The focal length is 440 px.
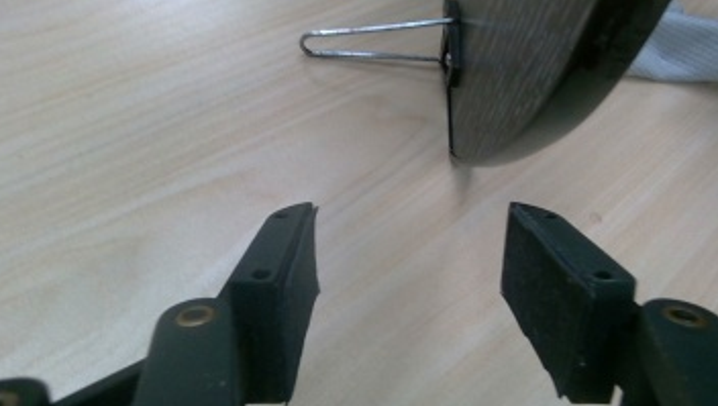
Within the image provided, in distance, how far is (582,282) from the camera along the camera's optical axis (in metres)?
0.072

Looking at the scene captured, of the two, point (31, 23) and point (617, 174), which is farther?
point (617, 174)

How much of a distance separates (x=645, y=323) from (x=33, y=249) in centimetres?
18.0

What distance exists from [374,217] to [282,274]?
11.0 centimetres

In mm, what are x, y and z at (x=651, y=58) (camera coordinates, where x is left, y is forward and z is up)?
(-171, 255, 85)

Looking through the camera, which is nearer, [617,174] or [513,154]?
[513,154]

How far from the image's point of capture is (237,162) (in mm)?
185

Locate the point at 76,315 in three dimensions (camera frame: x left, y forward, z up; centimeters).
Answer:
(9.4, 14.8, -3.7)

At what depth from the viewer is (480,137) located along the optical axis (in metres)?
0.155

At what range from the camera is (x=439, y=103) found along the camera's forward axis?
0.724 feet

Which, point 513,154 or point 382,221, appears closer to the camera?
point 513,154

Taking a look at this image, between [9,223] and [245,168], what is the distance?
0.275 ft

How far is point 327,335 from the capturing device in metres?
0.161

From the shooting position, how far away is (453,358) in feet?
0.543

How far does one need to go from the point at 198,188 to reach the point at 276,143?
38mm

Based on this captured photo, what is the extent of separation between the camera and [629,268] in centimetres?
19.8

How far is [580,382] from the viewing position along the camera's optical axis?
74 millimetres

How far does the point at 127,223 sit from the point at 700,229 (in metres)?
0.262

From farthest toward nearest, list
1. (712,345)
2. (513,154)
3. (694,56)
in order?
(694,56) → (513,154) → (712,345)

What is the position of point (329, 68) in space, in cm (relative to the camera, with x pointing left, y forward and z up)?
(1.4, 21.7, 6.5)

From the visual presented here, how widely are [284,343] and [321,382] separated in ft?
0.283

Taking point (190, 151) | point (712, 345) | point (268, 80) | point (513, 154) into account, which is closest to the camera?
point (712, 345)

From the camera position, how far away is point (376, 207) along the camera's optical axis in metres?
0.188
